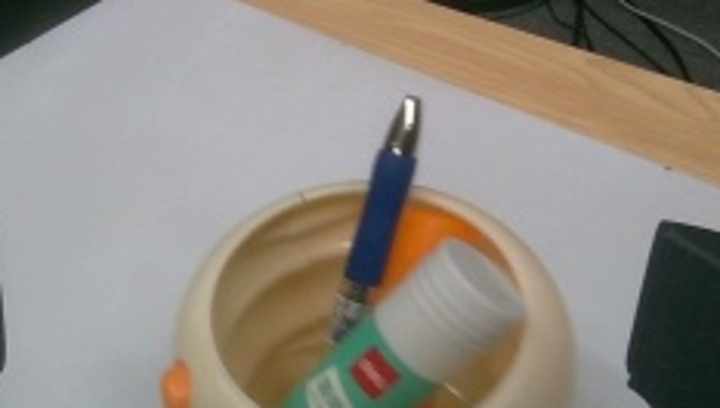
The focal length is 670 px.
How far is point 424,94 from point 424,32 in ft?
0.326

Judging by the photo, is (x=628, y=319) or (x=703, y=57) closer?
(x=628, y=319)

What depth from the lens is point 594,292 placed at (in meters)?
0.293

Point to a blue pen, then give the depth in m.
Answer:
(378,214), 0.188 m

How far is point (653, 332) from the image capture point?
9.0 centimetres

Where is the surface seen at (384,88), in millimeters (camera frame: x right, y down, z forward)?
(12, -67, 400)

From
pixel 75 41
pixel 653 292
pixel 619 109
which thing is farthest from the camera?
pixel 75 41

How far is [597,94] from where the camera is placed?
418 mm

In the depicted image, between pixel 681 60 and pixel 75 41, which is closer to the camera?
pixel 75 41

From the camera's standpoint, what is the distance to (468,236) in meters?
0.192

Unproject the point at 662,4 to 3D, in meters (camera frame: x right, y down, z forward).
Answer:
(0.662, -0.445, 1.632)

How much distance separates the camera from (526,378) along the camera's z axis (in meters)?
0.157

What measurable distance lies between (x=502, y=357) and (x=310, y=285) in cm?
6.7

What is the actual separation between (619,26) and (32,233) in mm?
1511

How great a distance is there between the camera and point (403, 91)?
39.8cm

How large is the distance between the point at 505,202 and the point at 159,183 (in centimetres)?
17.5

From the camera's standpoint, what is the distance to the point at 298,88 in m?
0.404

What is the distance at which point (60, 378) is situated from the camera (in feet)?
0.878

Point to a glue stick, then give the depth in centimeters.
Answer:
[397,353], 16.4 centimeters
